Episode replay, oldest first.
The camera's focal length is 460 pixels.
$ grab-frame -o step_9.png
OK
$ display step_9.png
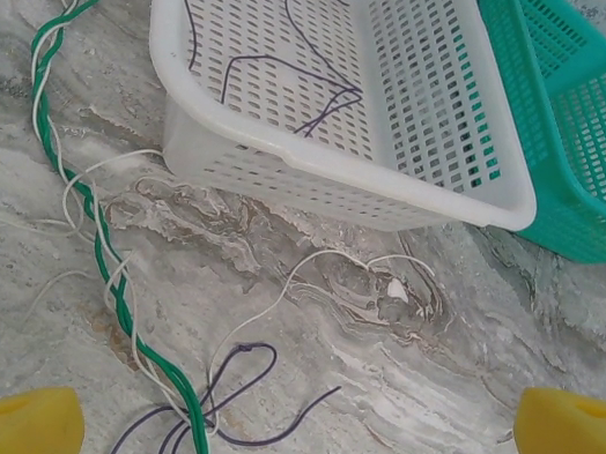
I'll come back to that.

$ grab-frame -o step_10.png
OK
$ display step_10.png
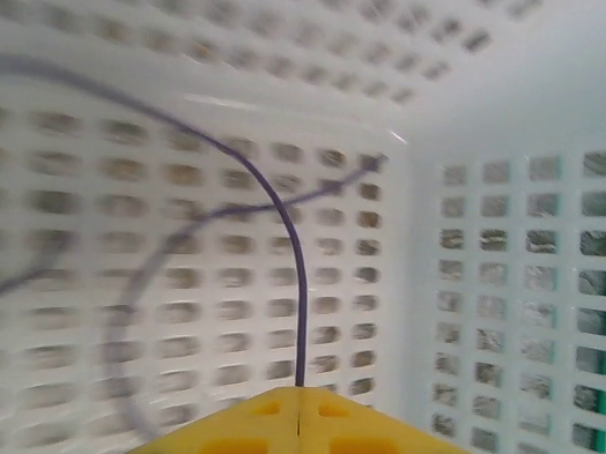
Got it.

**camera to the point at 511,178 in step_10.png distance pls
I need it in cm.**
13.2

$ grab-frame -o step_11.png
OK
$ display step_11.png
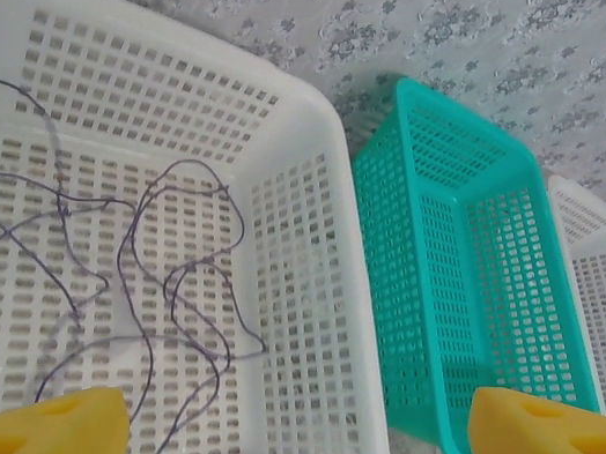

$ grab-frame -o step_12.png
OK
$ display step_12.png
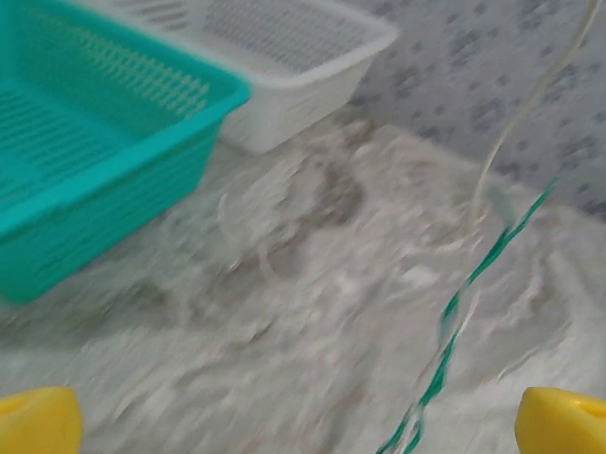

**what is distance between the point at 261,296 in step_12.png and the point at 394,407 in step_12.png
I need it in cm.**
12.4

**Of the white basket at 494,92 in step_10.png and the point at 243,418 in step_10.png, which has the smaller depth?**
point at 243,418 in step_10.png

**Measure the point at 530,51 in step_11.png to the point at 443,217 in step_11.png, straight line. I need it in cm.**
21.9

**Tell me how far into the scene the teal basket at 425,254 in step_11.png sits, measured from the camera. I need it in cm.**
36.6

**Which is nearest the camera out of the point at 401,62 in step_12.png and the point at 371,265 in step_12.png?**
point at 371,265 in step_12.png

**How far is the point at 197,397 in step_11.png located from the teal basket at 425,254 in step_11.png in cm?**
20.6

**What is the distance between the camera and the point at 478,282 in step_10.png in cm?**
14.0

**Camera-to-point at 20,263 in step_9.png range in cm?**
21.4

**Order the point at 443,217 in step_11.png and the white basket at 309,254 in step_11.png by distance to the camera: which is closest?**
white basket at 309,254 in step_11.png

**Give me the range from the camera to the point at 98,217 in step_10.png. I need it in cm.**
11.0

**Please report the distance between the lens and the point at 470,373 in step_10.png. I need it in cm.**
14.2

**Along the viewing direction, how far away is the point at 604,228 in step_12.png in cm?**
50.1

